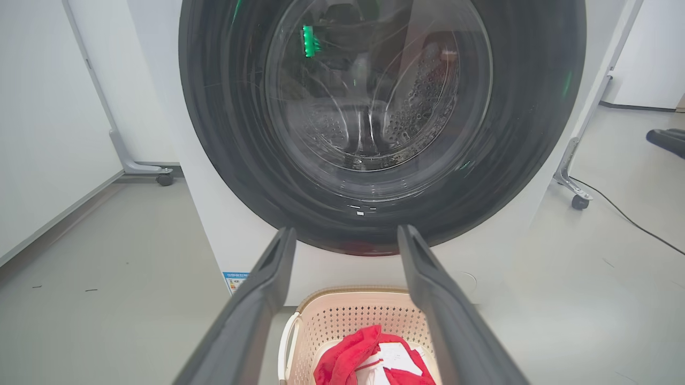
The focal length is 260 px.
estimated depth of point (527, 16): 27.4 cm.
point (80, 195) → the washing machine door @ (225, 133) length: 77.8 cm.
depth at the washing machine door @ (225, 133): 33.8 cm.
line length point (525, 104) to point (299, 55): 29.3 cm.
